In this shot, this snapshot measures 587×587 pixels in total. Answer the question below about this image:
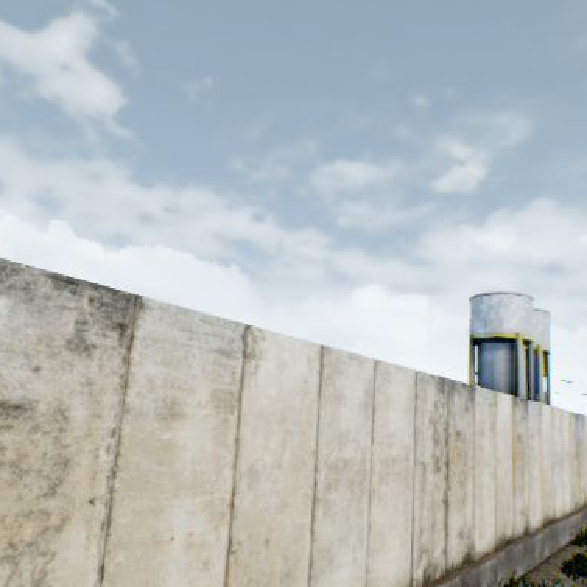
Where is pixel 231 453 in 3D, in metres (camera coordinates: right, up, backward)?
(-0.54, -1.38, -4.13)

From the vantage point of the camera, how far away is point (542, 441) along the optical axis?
12944mm

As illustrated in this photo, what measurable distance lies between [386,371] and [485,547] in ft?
15.8

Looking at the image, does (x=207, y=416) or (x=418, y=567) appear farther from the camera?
(x=418, y=567)

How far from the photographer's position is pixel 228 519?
4029 mm

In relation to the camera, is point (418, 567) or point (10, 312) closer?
point (10, 312)

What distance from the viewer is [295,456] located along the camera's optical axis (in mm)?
4832

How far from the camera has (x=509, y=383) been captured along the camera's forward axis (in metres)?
36.1

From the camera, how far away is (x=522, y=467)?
37.1 ft

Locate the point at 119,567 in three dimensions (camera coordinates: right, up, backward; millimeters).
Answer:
(-1185, -1867, -3173)

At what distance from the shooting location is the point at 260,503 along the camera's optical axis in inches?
172

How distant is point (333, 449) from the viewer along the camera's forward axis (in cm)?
540

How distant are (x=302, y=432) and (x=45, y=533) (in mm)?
2679

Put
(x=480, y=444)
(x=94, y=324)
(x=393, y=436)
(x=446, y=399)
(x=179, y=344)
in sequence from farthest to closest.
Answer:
1. (x=480, y=444)
2. (x=446, y=399)
3. (x=393, y=436)
4. (x=179, y=344)
5. (x=94, y=324)

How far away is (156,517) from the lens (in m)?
3.46

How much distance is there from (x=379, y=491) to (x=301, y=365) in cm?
223

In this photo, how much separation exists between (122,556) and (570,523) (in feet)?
50.5

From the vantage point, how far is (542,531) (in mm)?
12147

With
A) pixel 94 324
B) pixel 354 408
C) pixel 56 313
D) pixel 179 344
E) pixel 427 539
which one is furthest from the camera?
pixel 427 539

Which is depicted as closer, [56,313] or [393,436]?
[56,313]

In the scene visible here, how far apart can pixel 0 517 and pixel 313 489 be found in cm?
314

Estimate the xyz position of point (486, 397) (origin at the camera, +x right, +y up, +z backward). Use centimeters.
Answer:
(357, -202, -968)

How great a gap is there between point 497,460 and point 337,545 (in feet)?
19.1
